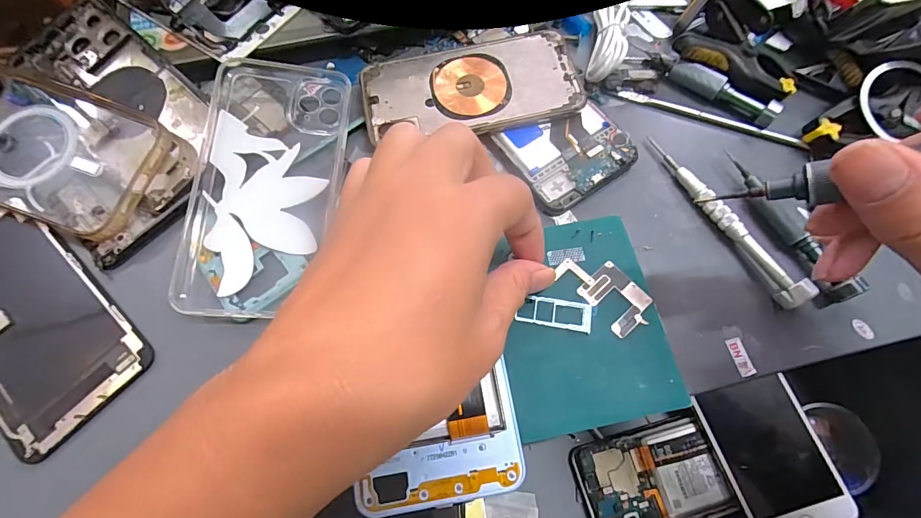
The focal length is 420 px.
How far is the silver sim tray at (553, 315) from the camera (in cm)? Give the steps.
Endpoints: (519, 310), (591, 323)
True size ≈ 3.9 cm
Size in the image = √((591 − 519)² + (323 − 310)²) = 73 px
Depth = focal length × true size ÷ size in the image = 420 × 3.9 ÷ 73 = 22.4 cm
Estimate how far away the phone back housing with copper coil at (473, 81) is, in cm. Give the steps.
Endpoints: (364, 120), (582, 78)
True size ≈ 14.6 cm
Size in the image = √((582 − 364)² + (120 − 78)²) = 222 px
Depth = focal length × true size ÷ size in the image = 420 × 14.6 ÷ 222 = 27.6 cm
